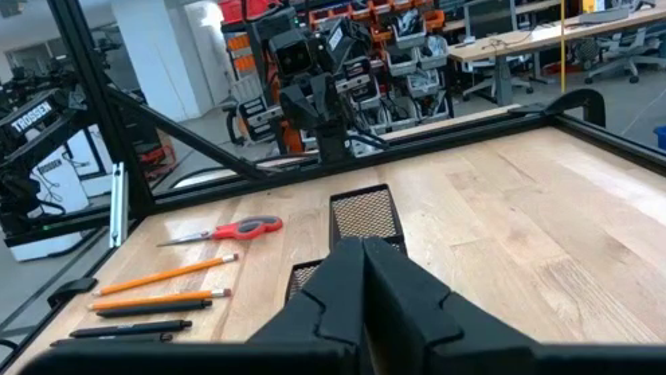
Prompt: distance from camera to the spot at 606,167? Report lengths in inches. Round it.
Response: Around 22 in

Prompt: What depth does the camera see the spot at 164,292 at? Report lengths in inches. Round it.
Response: Around 20 in

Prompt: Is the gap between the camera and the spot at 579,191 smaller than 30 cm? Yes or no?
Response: No

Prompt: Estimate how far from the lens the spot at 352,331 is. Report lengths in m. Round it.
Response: Around 0.06 m

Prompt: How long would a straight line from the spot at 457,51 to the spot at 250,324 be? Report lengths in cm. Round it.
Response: Around 222 cm

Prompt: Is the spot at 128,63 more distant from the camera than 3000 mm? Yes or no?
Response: Yes

